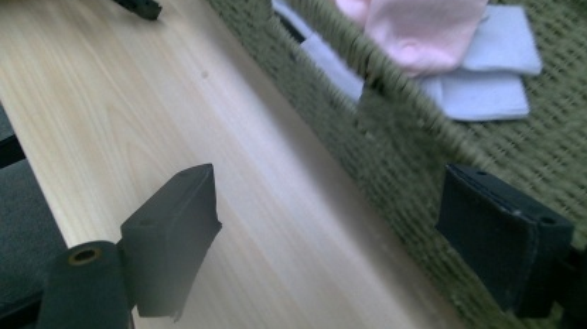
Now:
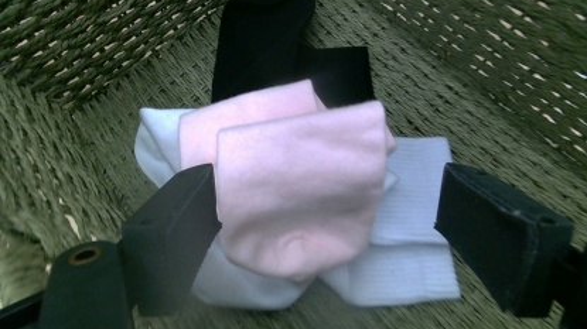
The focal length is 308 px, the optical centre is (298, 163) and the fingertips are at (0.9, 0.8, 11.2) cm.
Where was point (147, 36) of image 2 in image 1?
out of view
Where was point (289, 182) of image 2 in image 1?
out of view
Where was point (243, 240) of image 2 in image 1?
[380, 25]
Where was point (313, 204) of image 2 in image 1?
[430, 10]
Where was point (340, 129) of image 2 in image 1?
out of view
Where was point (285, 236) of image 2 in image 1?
[403, 40]
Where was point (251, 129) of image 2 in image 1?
out of view
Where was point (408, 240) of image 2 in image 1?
[490, 66]
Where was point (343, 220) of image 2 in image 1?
[448, 34]
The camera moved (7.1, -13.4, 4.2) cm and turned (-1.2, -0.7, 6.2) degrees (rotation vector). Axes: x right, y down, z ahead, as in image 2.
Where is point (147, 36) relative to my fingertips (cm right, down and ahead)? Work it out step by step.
Match in image 1: out of view, so can't triangulate
Depth ≈ 23.6 cm
Right of the camera ≈ -11.7 cm
Down from the camera ≈ -9.9 cm
From the fingertips = (right, down, depth) - fingertips = (-11.7, -9.9, 23.6) - (0.9, 0.8, 11.2) = (-12.6, -10.7, 12.4) cm
Between the fingers? no
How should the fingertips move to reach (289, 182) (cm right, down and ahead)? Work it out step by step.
Match in image 1: out of view, so can't triangulate
Depth ≈ 14.3 cm
Right of the camera = (x - centre x) * depth / focal length = (289 - 298) * 14.3 / 308 = -0.4 cm
Down from the camera = (y - centre y) * depth / focal length = (182 - 163) * 14.3 / 308 = 0.9 cm
From the fingertips = (right, down, depth) - fingertips = (-0.4, 0.9, 14.3) - (0.9, 0.8, 11.2) = (-1.3, 0.1, 3.1) cm
Between the fingers? no
